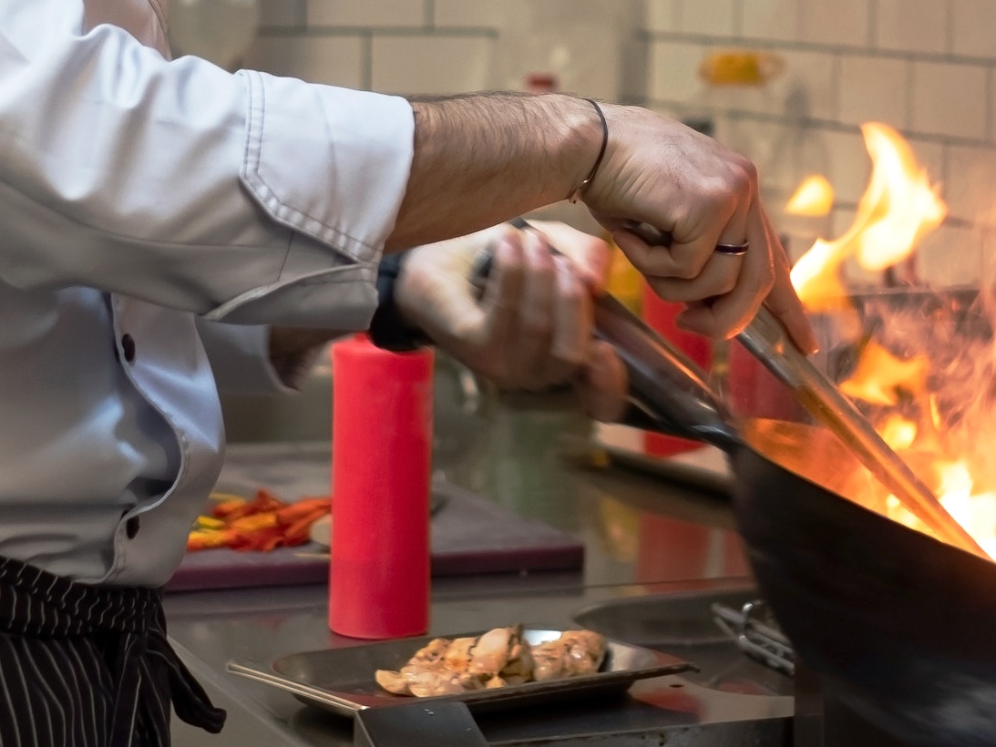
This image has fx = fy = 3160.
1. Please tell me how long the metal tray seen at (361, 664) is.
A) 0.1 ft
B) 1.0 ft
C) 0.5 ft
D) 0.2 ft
B
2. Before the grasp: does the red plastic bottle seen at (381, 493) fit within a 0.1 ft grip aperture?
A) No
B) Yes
A
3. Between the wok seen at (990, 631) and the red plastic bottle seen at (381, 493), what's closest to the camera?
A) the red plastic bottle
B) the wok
B
